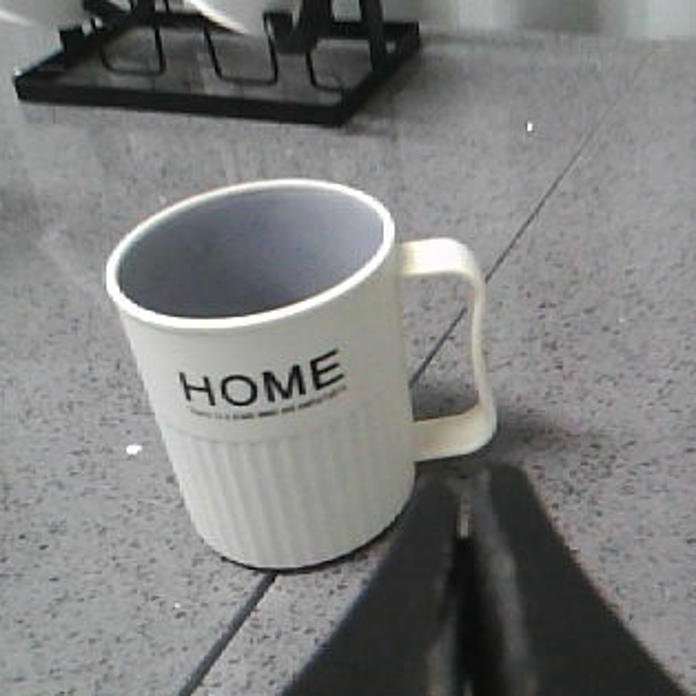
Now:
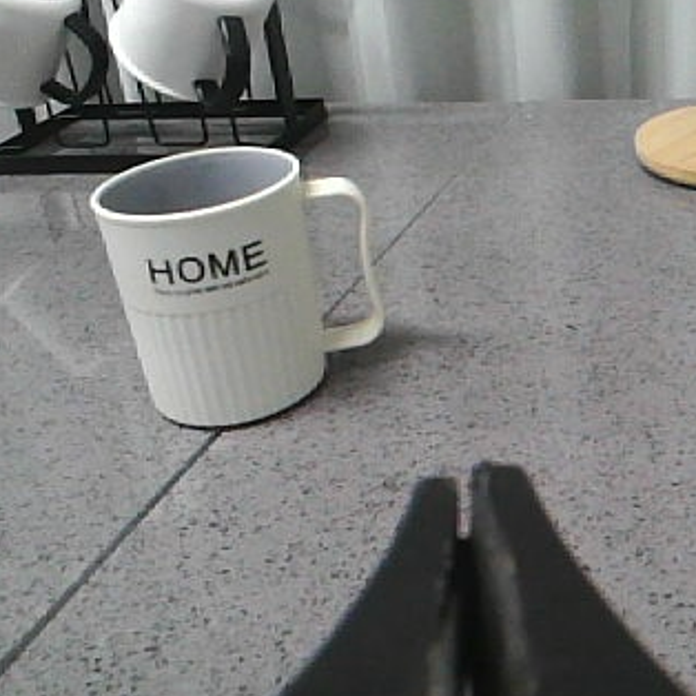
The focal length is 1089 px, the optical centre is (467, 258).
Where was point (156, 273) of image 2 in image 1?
[192, 390]
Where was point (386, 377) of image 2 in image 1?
hidden
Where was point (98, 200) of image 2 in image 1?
[119, 280]
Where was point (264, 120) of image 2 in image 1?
[347, 46]
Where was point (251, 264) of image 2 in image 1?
[322, 382]
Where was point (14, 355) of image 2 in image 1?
[27, 400]
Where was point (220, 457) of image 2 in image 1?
[272, 625]
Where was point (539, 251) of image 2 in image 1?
[693, 292]
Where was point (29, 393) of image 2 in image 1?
[39, 470]
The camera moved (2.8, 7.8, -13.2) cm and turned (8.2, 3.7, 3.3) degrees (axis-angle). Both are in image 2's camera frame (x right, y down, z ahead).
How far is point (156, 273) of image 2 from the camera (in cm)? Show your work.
In image 1: (192, 390)
Lens distortion: small
Corrected for the turn = (192, 390) rotated by (-8.2, -3.7, -3.3) degrees = (119, 575)
Shift in y = 575 - 273 = 302 px
Pixels from centre = 575 - 258 = 317 px
Depth = (focal length · move down - pixels from centre · move ahead) / shift = (1089 · 7.8 - 317 · (-13.2)) / 302 = (8494.2 - (-4184.4)) / 302 = 12678.6 / 302 = 42.0 cm
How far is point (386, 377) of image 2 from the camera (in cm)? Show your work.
In image 1: hidden, so can't triangulate
Depth by eye ≈ 47.6 cm
